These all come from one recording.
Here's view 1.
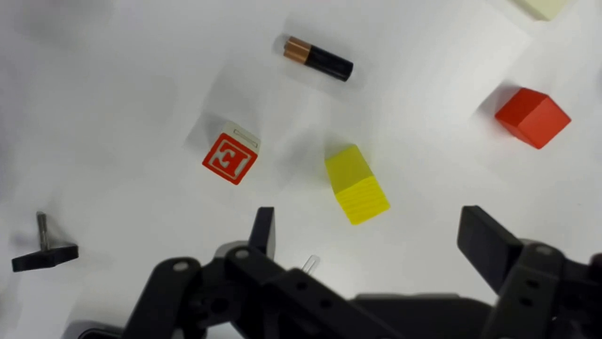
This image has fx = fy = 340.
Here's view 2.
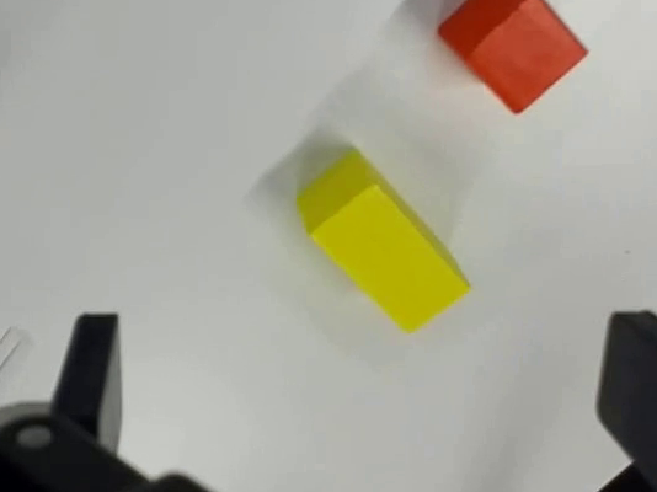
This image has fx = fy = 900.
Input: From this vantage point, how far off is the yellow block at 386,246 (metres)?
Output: 0.312
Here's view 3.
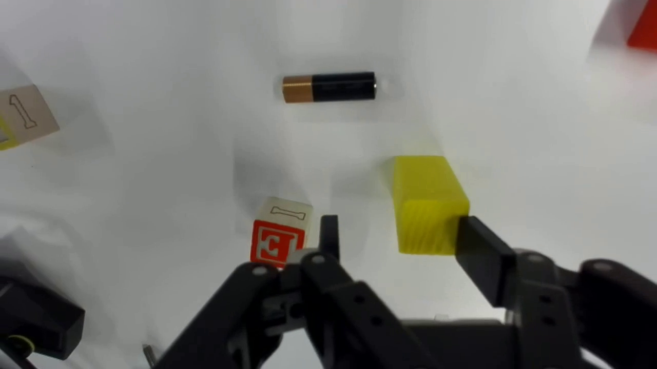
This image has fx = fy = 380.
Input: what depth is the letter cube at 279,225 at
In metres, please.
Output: 0.202
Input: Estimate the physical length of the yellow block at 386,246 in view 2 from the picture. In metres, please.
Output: 0.067
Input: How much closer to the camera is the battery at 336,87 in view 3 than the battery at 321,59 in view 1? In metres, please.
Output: 0.041
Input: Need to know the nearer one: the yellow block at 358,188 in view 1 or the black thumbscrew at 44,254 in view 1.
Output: yellow block
